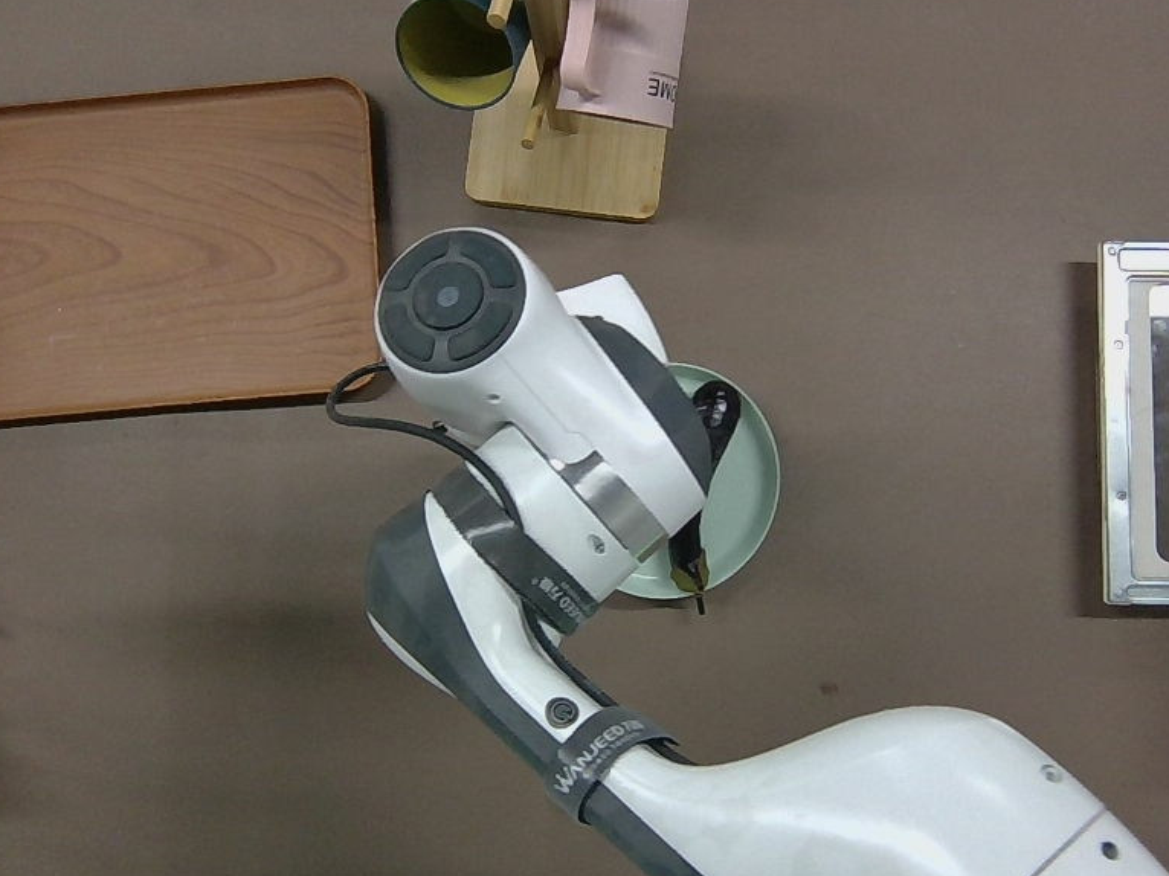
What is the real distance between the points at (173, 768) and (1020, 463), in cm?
72.1
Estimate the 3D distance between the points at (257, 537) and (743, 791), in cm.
56.8
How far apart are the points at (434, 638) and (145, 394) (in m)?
0.507
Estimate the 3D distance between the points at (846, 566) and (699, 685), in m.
0.153
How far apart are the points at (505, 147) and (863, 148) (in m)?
0.300
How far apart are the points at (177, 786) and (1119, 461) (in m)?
0.782
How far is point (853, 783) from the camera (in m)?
0.385
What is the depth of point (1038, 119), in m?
0.881
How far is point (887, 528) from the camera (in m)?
0.848
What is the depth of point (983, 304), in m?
0.869
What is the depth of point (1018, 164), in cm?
87.7
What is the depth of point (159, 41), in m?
0.880
